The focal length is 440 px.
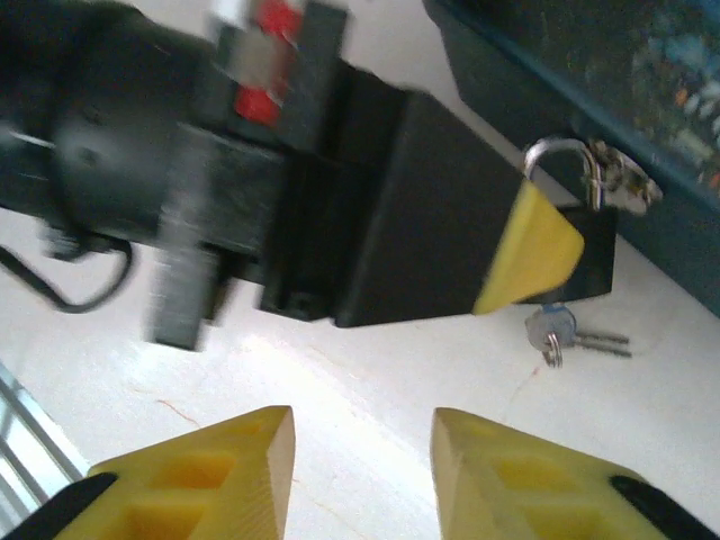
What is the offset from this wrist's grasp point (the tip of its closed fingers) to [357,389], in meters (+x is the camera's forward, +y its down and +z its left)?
(0.113, 0.022, 0.002)

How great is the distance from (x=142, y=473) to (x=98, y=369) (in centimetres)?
24.6

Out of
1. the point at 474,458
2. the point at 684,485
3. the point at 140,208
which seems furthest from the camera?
the point at 684,485

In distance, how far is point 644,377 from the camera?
0.165 m

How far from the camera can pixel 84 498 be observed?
0.058 metres

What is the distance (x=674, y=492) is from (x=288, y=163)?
0.592 feet

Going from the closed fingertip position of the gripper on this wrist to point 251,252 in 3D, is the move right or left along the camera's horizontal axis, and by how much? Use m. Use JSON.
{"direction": "left", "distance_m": 0.021}

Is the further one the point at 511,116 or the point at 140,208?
the point at 511,116

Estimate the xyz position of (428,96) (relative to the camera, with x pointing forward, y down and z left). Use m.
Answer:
(0.095, -0.037, -0.015)

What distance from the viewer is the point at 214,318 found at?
0.277 ft

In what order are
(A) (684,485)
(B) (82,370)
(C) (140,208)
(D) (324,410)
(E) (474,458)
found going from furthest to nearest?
(B) (82,370) > (D) (324,410) > (A) (684,485) > (C) (140,208) > (E) (474,458)

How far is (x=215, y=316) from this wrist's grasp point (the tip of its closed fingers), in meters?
0.039

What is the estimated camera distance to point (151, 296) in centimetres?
25.9

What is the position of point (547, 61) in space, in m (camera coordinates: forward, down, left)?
(0.116, -0.055, -0.050)

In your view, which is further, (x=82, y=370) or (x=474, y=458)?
(x=82, y=370)

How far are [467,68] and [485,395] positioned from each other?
0.423ft

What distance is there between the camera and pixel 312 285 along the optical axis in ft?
0.353

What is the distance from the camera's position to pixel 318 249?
0.105 meters

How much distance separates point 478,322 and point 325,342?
0.240ft

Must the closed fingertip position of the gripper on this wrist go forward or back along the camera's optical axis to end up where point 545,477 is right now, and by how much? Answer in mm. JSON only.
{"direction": "back", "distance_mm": 23}

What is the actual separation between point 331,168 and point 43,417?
29.7 cm

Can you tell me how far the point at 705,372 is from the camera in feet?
0.519

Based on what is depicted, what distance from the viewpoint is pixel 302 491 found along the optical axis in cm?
21.3

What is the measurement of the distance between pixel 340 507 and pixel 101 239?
0.162 meters

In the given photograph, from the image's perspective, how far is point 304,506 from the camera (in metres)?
0.212

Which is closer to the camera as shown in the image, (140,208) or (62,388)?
(140,208)

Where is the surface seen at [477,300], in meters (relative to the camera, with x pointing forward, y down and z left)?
(0.111, 0.008, -0.030)
